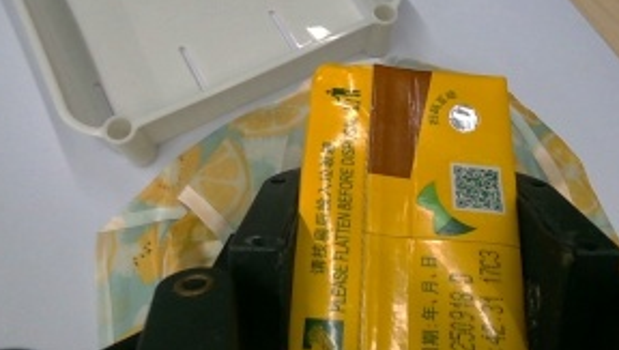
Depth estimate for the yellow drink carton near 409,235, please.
approx. 8.4 cm
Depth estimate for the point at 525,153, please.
approx. 23.6 cm
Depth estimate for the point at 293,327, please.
approx. 7.9 cm
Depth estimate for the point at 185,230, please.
approx. 22.2 cm
